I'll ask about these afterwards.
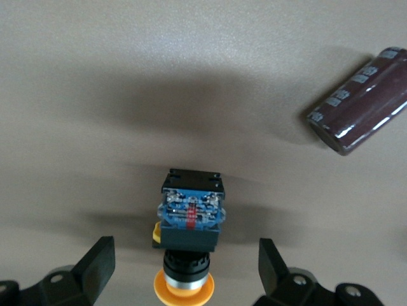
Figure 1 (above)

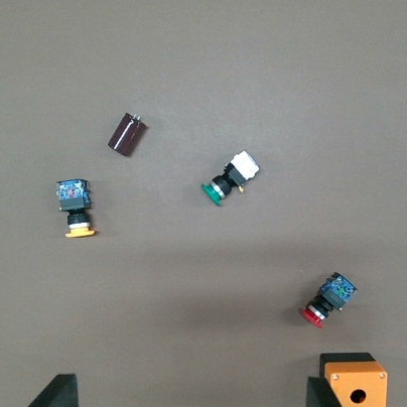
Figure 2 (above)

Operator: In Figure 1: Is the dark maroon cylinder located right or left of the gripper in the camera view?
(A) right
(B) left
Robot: A
